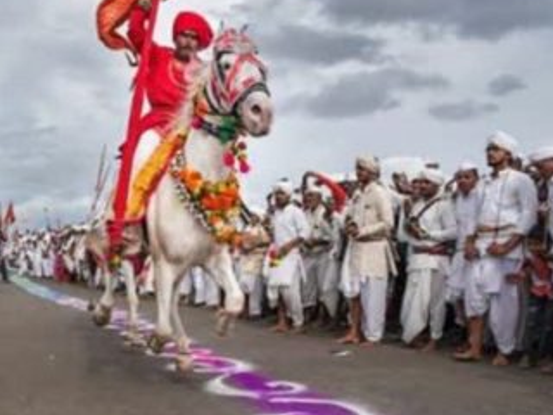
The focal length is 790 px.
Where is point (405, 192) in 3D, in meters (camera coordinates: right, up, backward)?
(1.97, 0.22, -12.67)

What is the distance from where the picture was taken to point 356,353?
930cm

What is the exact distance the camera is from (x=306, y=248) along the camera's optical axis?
13.3 meters

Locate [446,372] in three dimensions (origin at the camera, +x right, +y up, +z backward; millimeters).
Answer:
(1623, -1601, -7861)

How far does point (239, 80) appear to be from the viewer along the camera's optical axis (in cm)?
651

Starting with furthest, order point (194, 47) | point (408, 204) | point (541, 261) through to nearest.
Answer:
point (408, 204) → point (541, 261) → point (194, 47)

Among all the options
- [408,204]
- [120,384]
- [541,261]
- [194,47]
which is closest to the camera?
[120,384]

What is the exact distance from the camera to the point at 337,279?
1270 centimetres

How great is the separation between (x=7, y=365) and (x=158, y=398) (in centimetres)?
254

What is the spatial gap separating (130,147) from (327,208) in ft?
22.2

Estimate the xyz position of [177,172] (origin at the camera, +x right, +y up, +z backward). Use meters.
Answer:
(-0.86, 0.30, -6.71)

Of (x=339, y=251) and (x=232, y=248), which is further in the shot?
(x=339, y=251)

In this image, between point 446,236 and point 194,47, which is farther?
point 446,236

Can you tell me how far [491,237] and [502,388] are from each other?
2.64m

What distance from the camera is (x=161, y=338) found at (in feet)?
22.2

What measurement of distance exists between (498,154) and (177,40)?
3991mm

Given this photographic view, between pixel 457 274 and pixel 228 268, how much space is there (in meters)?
3.84

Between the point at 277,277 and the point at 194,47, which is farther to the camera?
the point at 277,277

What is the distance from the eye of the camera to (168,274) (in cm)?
687

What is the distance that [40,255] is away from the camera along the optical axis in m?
45.3

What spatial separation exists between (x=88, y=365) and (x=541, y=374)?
4462 mm

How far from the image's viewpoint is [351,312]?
36.8 feet

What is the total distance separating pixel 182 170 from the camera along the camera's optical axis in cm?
670
